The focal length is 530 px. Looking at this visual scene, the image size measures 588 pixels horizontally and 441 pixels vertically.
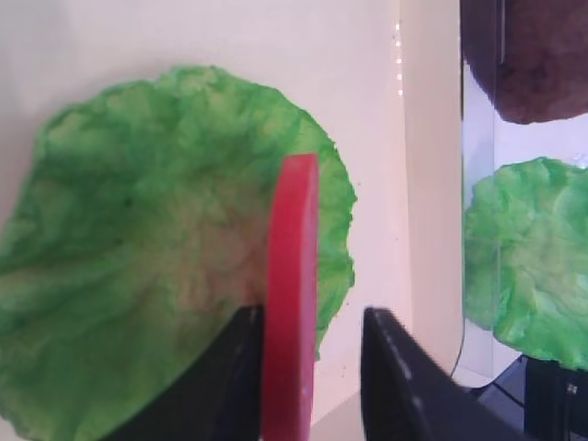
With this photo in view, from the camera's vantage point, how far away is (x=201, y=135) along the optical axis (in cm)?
15.3

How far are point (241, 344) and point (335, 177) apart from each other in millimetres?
99

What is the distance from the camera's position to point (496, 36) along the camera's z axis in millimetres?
230

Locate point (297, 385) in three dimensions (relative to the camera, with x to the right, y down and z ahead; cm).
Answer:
(0.1, 3.2, 10.6)

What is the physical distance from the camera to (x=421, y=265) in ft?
0.866

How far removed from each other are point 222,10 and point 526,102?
0.134 meters

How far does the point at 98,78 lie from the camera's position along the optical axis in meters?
0.149

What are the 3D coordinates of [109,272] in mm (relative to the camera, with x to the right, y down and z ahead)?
(-48, 13, 142)

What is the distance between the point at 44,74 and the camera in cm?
14.1

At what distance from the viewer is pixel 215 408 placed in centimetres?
7.8

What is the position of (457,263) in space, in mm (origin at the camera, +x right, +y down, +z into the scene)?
(78, 21, 255)

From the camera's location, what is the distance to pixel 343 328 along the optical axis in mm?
242

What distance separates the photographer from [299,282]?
105 millimetres

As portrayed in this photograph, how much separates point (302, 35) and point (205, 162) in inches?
2.70

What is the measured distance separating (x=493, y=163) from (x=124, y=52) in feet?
0.621

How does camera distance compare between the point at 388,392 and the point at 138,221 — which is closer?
the point at 388,392

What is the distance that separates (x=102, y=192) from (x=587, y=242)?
23.1 cm

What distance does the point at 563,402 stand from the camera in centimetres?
43.2

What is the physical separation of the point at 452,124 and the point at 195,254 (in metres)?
0.131

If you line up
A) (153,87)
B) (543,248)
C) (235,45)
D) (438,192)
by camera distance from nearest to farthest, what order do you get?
(153,87), (235,45), (438,192), (543,248)

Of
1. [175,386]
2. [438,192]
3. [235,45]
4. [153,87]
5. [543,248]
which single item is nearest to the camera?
[175,386]

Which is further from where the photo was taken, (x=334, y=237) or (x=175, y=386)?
(x=334, y=237)

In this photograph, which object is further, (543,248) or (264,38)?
(543,248)
